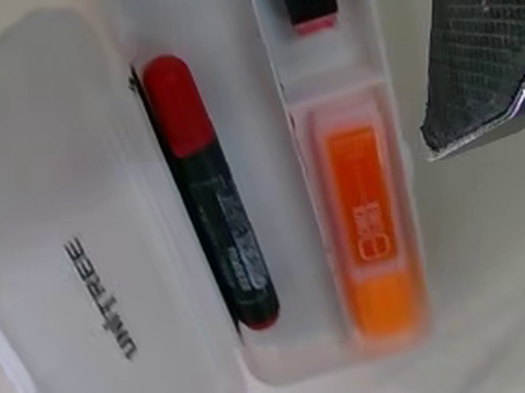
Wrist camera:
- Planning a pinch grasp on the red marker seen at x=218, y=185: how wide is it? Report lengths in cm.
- 1.9 cm.
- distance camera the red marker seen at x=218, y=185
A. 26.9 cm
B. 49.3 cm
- A
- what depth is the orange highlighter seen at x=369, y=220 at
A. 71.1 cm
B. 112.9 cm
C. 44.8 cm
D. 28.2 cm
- D
